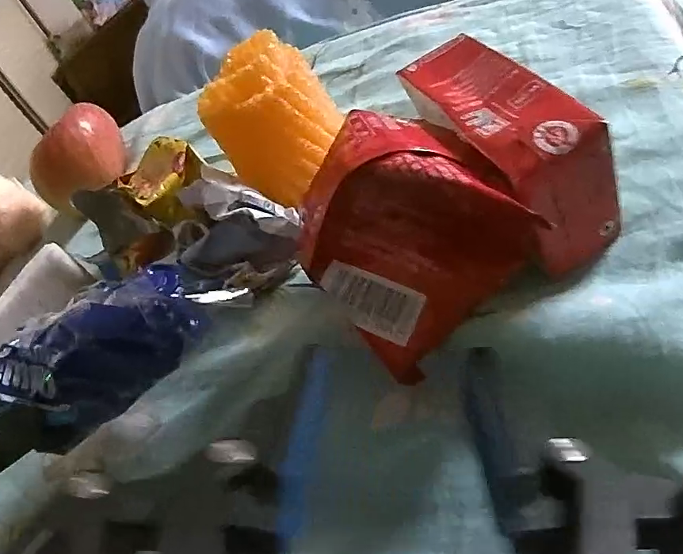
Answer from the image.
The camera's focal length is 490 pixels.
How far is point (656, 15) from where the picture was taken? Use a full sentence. Point (656, 15) appears at a camera distance of 19 cm.
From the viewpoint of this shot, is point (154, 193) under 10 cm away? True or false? False
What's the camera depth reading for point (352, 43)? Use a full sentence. Point (352, 43) has a depth from the camera of 31 cm.
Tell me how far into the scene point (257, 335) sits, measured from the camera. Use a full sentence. Point (257, 335) sits 19 cm from the camera.
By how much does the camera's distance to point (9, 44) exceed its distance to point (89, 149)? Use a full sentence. In this image, point (9, 44) is behind point (89, 149) by roughly 116 cm.
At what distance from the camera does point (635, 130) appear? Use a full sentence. The distance from the camera to point (635, 130) comes out to 16 cm.
